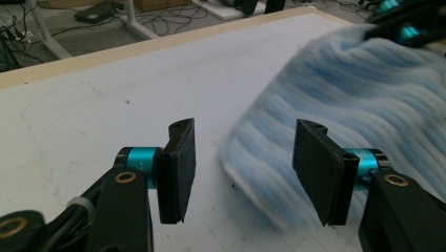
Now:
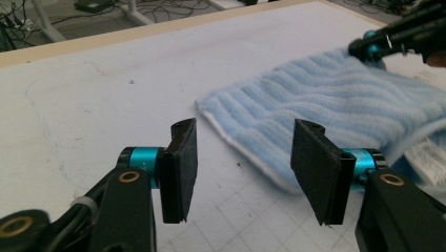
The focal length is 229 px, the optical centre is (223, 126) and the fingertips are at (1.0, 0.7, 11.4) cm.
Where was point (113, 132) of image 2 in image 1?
[108, 155]
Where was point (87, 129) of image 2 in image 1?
[83, 152]
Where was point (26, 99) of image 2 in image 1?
[23, 122]
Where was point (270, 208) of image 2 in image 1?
[265, 231]
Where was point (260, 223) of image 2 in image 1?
[254, 247]
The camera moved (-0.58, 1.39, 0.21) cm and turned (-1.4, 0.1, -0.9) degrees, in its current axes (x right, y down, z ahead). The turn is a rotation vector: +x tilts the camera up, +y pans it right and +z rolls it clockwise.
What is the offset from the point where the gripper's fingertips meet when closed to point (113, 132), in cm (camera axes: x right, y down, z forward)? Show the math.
In image 1: (108, 155)
Lens distortion: small
With the camera's turn undone = (108, 155) rotated by (1.4, -0.1, 0.9) degrees = (107, 148)
Disparity in y = 148 - 132 = 16 px
Pixels from centre = 148 - 126 = 22 px
Depth = (focal length * move down - pixels from centre * move ahead) / disparity = (229 * 1.39 - 22 * 0.21) / 16 = (318.31 - 4.62) / 16 = 313.69 / 16 = 19.6 cm
Right of the camera = (x - centre x) * depth / focal length = (113 - 223) * 19.6 / 229 = -9.4 cm
Down from the camera = (y - centre y) * depth / focal length = (132 - 126) * 19.6 / 229 = 0.5 cm
From the fingertips = (right, down, depth) - fingertips = (-9.4, 0.5, 19.6) - (1.0, 0.7, 11.4) = (-10.4, -0.2, 8.2) cm
Is that point where the fingertips would close? no
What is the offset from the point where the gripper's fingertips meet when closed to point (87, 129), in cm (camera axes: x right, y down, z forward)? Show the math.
In image 1: (83, 152)
Lens distortion: small
With the camera's turn undone = (83, 152) rotated by (1.4, -0.1, 0.9) degrees = (82, 144)
Disparity in y = 144 - 129 = 15 px
Pixels from centre = 144 - 126 = 18 px
Depth = (focal length * move down - pixels from centre * move ahead) / disparity = (229 * 1.39 - 18 * 0.21) / 15 = (318.31 - 3.78) / 15 = 314.53 / 15 = 21.0 cm
Right of the camera = (x - centre x) * depth / focal length = (87 - 223) * 21.0 / 229 = -12.5 cm
Down from the camera = (y - centre y) * depth / focal length = (129 - 126) * 21.0 / 229 = 0.3 cm
From the fingertips = (right, down, depth) - fingertips = (-12.5, 0.3, 21.0) - (1.0, 0.7, 11.4) = (-13.5, -0.4, 9.6) cm
Is that point where the fingertips would close? no
